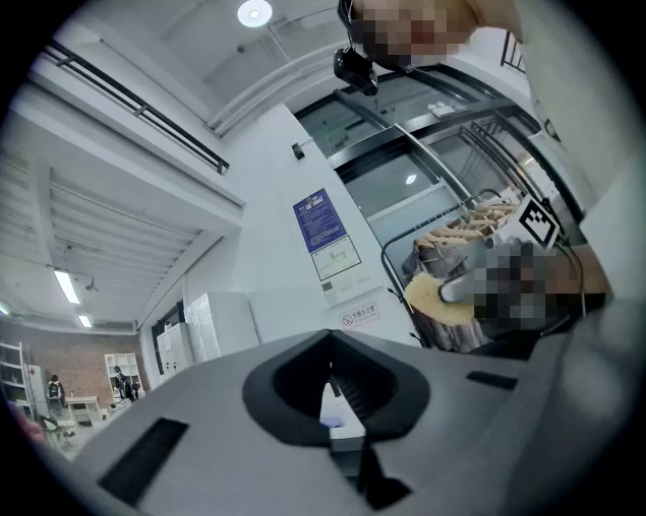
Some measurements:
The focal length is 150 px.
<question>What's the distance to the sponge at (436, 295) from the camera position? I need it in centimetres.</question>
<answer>16.4 centimetres</answer>
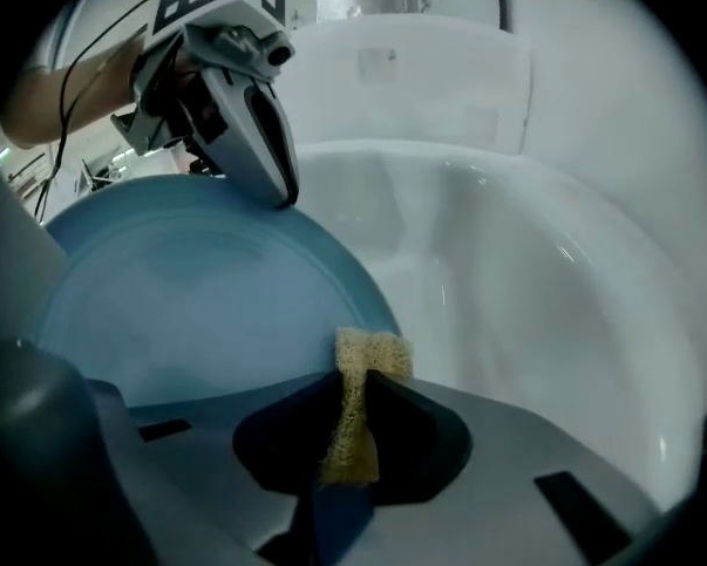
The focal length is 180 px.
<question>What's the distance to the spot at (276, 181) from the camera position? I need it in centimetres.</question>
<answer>10.4 centimetres</answer>
